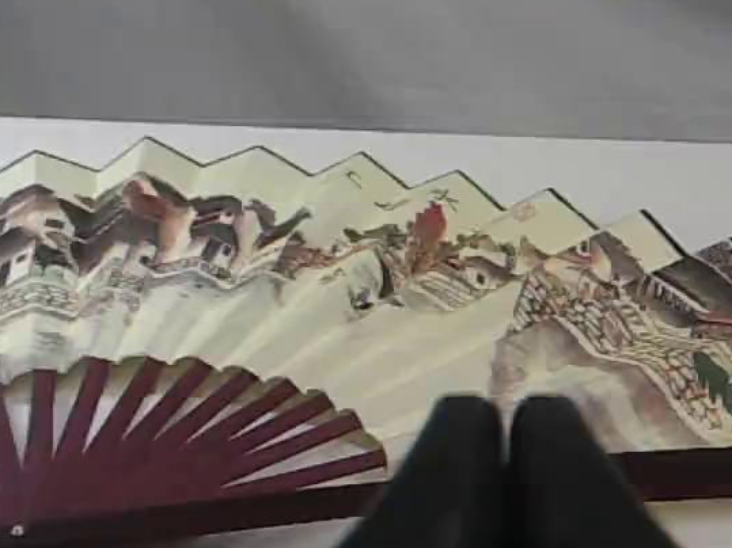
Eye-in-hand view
camera range to the point at (327, 452) (inches): 16.6
the point at (659, 417) camera distance (inches): 17.6
the point at (261, 168) range from camera (inches): 25.4
the point at (222, 44) camera depth (inches): 54.8
